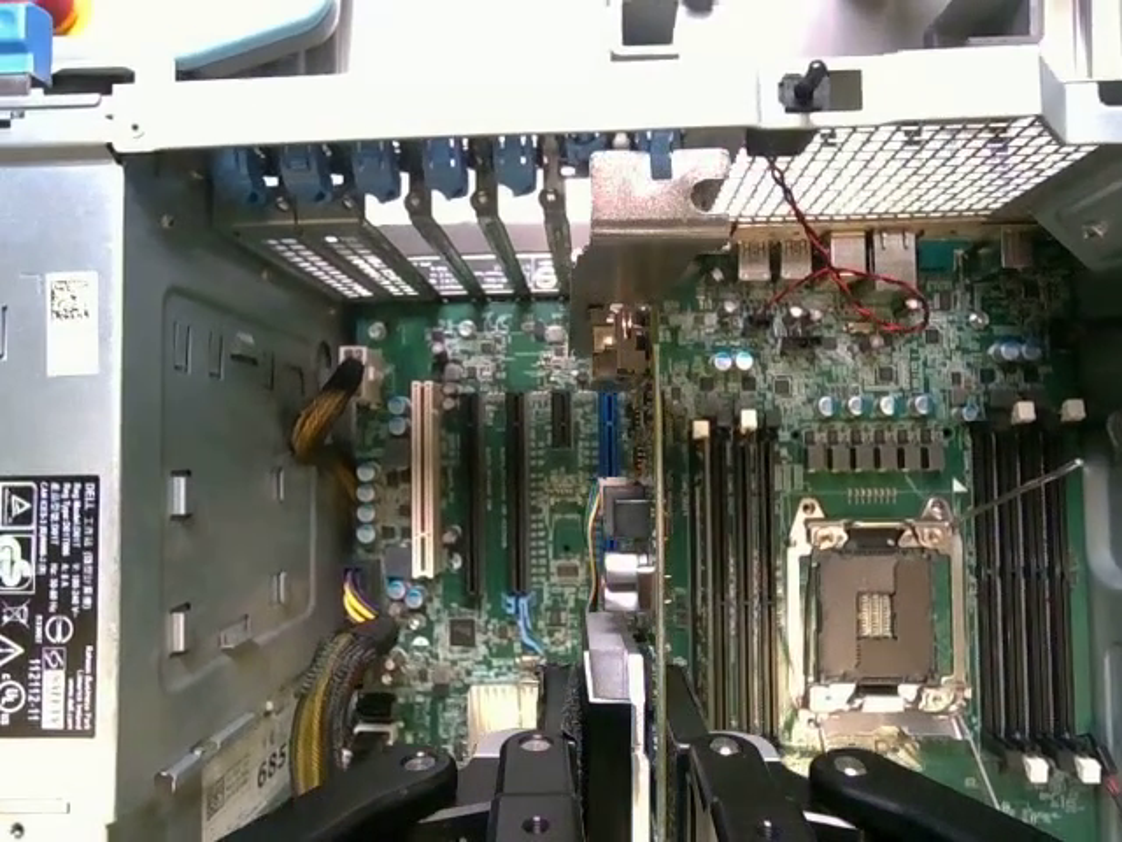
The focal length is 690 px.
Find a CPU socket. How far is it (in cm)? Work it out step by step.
Location: (868, 606)
Edges: (876, 520), (876, 718)
Size in pixels = 718 − 520 = 198 px
True size ≈ 8.5 cm
Depth = focal length × true size ÷ size in pixels = 690 × 8.5 ÷ 198 = 29.6 cm
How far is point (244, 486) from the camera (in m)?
0.234
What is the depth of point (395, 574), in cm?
30.8
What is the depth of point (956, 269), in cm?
30.5
